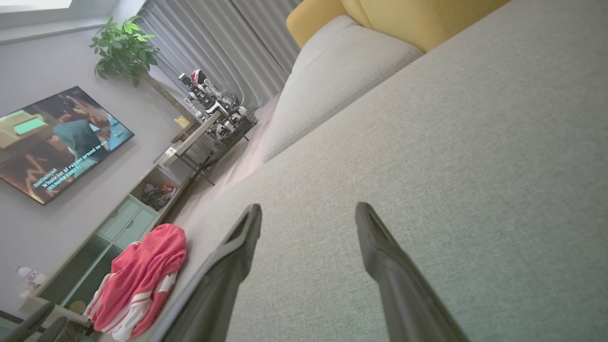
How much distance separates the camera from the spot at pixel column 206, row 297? About 6 cm
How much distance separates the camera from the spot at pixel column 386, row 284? About 7 cm
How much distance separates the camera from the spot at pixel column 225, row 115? About 292 cm
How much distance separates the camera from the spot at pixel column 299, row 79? About 105 cm
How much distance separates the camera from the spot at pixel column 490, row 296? About 14 cm
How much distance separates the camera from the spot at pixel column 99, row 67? About 273 cm
